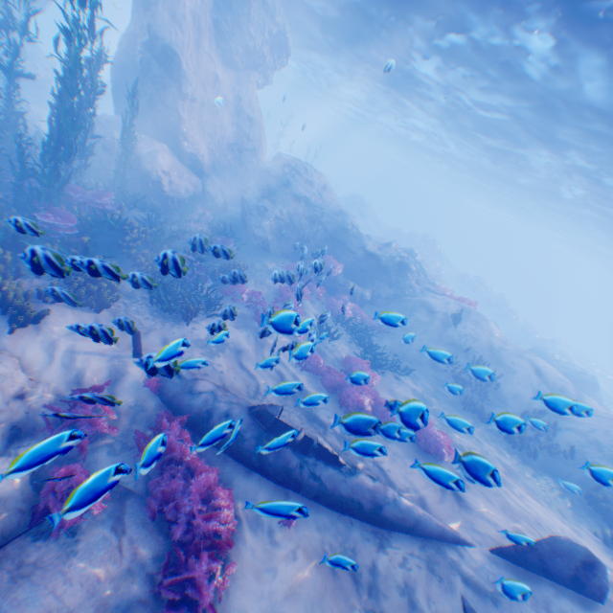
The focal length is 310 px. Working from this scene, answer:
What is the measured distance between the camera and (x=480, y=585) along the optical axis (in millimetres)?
5480

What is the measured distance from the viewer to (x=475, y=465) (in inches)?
172

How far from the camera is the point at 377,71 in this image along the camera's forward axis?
68.3 ft

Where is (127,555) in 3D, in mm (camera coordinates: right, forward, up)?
(-2764, 4742, -3846)

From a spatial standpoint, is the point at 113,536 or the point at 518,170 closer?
the point at 113,536

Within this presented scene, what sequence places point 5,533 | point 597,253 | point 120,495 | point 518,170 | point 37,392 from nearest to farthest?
point 5,533 < point 120,495 < point 37,392 < point 518,170 < point 597,253

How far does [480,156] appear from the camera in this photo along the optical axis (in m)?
27.5

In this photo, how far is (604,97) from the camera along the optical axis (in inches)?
440

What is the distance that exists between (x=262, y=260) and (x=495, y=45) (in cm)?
1283

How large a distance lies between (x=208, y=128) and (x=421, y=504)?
65.1ft

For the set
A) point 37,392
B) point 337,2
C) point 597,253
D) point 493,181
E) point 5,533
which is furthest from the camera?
point 597,253

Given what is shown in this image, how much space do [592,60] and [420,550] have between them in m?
14.9

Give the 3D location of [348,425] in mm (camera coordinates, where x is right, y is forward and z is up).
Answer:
(655, 4816, -1874)

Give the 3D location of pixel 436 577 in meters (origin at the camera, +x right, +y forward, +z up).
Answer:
(2.34, 5.52, -4.87)

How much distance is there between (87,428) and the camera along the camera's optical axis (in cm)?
596

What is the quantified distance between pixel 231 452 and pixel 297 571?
2.61m

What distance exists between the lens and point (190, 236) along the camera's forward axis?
14.2 m

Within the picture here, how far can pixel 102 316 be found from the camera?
872 centimetres

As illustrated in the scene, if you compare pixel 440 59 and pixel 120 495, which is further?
pixel 440 59

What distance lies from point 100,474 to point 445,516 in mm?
7087

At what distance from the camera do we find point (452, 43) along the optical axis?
42.8ft

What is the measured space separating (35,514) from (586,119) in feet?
70.6

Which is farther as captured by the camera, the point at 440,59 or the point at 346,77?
the point at 346,77
